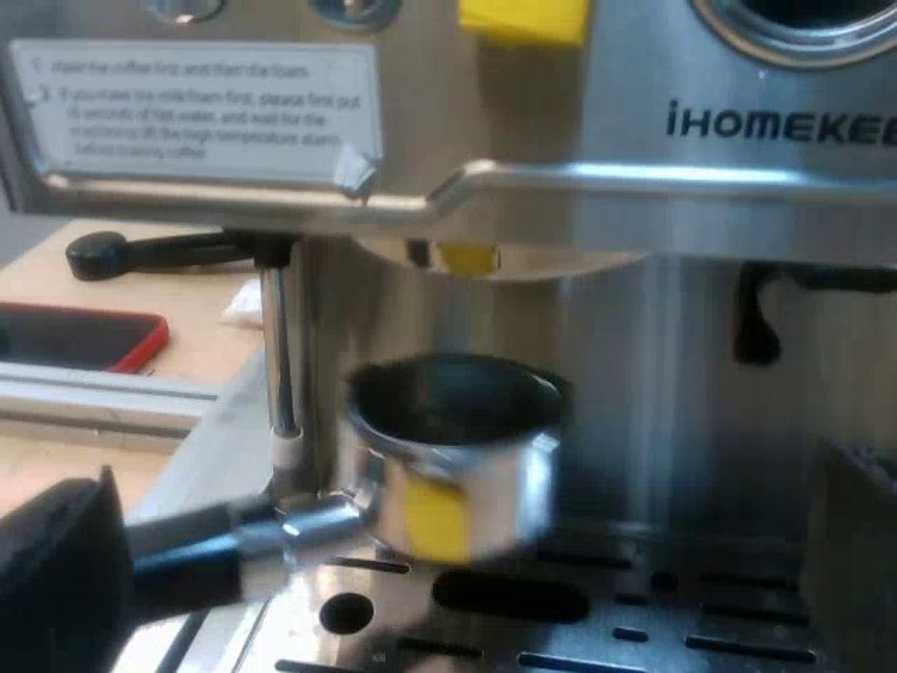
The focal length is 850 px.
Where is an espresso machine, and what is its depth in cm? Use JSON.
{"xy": [603, 218], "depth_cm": 16.0}
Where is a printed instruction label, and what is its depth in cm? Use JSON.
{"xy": [241, 111], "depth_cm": 16.3}
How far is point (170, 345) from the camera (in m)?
0.560
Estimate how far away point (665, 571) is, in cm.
31.2
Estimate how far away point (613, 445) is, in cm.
31.6
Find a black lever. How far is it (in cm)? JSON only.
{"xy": [758, 347], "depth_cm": 21.9}
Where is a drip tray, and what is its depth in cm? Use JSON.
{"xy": [618, 603], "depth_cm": 30.0}
